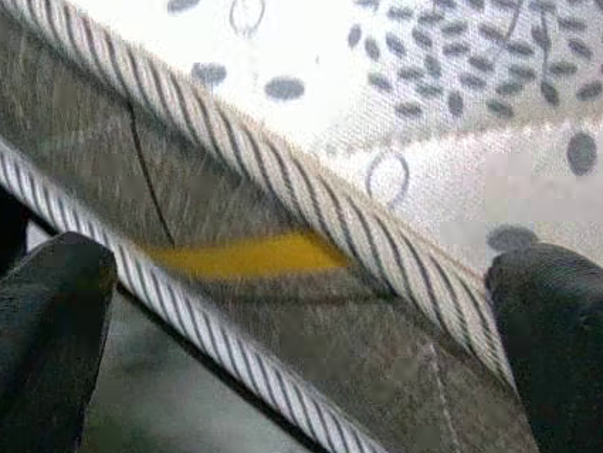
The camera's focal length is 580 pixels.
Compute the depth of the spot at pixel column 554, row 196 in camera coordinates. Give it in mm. 111 mm.
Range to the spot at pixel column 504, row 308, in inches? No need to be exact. 4 in.
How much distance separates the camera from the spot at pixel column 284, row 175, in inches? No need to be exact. 5 in.
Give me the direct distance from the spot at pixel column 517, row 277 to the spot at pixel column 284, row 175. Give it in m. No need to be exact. 0.05 m.
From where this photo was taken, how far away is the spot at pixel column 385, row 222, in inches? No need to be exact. 4 in.
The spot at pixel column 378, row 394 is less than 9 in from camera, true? Yes.
